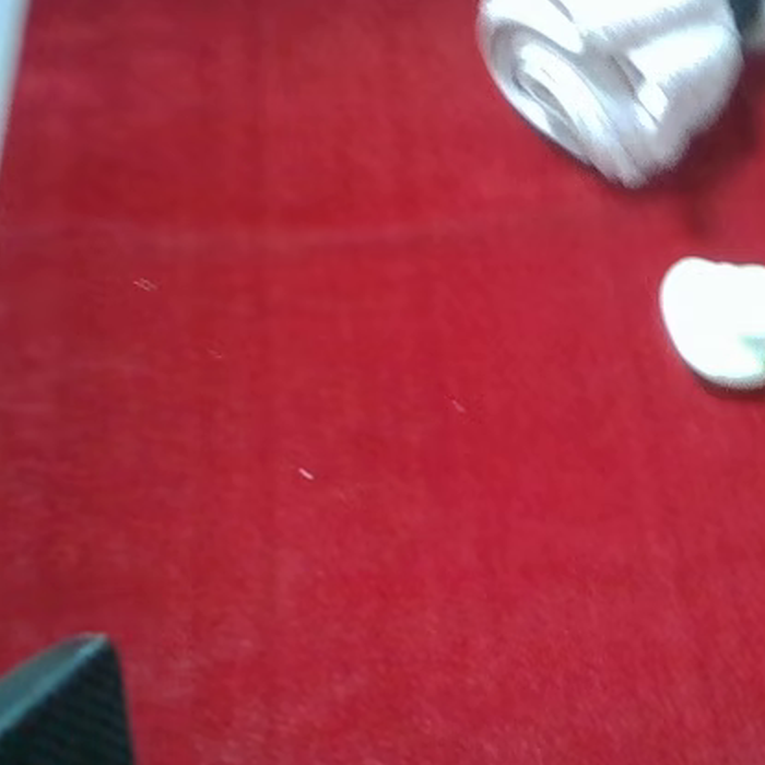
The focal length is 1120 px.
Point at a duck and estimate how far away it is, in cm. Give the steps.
Location: (732, 314)
Edges: (724, 386), (738, 265)
Size in the image = √((738 - 724)² + (386 - 265)²) = 122 px
True size ≈ 4.4 cm
Distance = focal length · true size / size in the image = 1120 · 4.4 / 122 = 40.4 cm
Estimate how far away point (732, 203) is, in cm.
46.5
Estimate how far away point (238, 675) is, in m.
0.37
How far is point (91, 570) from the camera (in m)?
0.39
